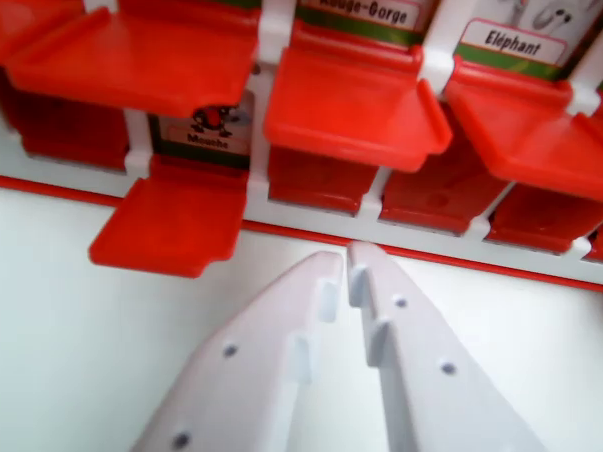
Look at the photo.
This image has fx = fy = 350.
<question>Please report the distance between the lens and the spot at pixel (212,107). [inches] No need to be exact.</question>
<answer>3 inches</answer>
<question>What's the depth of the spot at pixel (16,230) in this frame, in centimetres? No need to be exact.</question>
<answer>11 centimetres</answer>
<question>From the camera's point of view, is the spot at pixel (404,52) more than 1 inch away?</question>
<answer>Yes</answer>
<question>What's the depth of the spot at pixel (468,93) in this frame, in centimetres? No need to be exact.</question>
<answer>6 centimetres</answer>
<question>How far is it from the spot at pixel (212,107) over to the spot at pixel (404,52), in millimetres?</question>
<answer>46 millimetres</answer>
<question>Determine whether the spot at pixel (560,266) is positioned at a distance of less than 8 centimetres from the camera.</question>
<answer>No</answer>
